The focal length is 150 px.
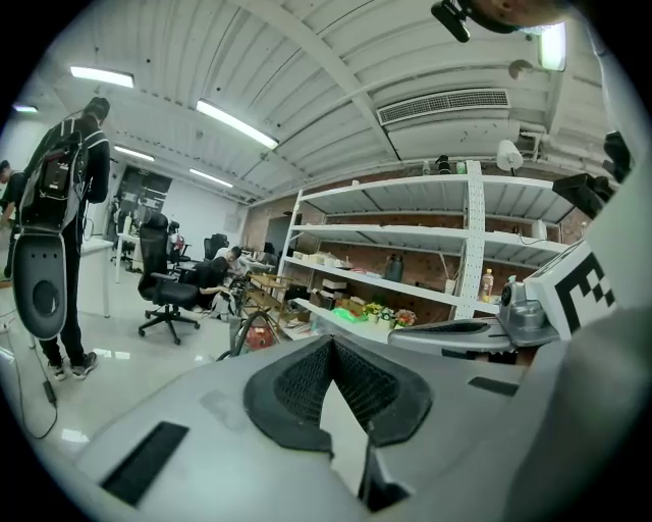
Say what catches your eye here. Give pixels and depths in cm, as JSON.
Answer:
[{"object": "vacuum cleaner", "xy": [256, 335], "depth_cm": 99.4}]

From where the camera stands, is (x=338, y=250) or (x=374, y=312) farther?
(x=338, y=250)

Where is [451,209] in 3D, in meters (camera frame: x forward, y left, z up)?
(1.256, -1.215, 0.516)

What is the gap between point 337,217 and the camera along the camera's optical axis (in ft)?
7.616

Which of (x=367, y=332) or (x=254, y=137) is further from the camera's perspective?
(x=254, y=137)

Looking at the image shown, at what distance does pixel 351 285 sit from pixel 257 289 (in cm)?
138.0

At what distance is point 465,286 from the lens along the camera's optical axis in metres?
0.720

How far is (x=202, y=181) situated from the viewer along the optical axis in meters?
3.696

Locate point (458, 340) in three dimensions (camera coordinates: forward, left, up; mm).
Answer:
(87, -95, -58)

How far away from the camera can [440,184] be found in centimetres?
96.5

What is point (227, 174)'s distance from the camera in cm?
344.2

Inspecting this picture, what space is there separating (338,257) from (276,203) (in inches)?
107.94

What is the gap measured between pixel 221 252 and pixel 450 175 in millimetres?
3138

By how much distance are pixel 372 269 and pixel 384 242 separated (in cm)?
38.1

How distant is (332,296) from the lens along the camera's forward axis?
1821mm

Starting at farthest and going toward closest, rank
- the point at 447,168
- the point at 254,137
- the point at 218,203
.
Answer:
the point at 218,203
the point at 254,137
the point at 447,168

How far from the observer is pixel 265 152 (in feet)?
6.882

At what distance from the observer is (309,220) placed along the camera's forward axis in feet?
9.298
